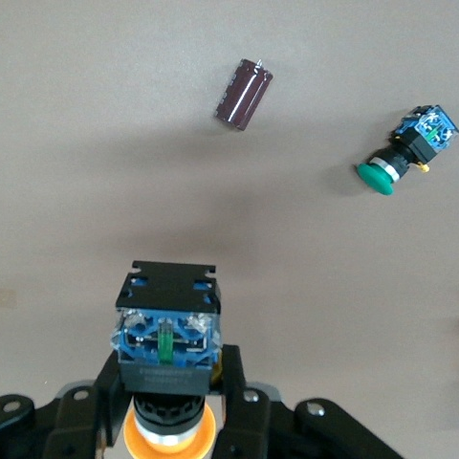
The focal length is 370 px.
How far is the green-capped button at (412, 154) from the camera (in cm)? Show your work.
Actual size ≈ 4.5 cm
Opposite edges: (391, 134), (428, 169)
Size in pixels = √((428 - 391)² + (169 - 134)²) = 51 px
Distance = focal length × actual size / size in pixels = 370 × 4.5 / 51 = 32.6 cm
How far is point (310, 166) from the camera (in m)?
0.35
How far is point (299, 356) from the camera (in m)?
0.41
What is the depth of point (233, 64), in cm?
31.8
